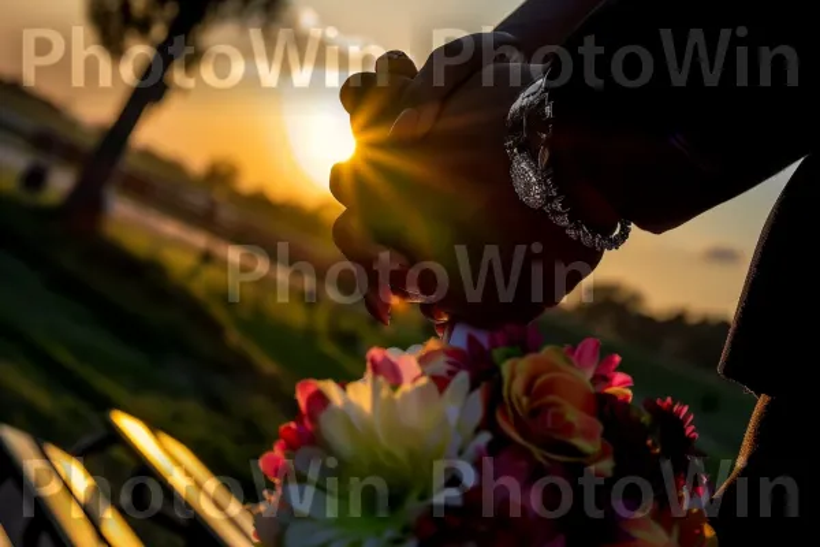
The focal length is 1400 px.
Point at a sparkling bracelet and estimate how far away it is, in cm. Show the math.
Position in the image: (541, 170)
Edges: (513, 104), (599, 250)
Size in the image = √((599 - 513)² + (250 - 104)²) = 169 px
Actual size ≈ 6.7 cm
Depth = focal length · actual size / size in the image = 1400 · 6.7 / 169 = 55.5 cm
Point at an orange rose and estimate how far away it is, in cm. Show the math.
Position in the image: (551, 408)
Edges: (515, 358), (591, 462)
Size in the image = √((591 - 515)² + (462 - 358)²) = 129 px
Actual size ≈ 5.0 cm
Depth = focal length · actual size / size in the image = 1400 · 5.0 / 129 = 54.3 cm
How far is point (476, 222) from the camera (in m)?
0.56
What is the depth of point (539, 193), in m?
0.55
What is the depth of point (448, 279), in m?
0.57
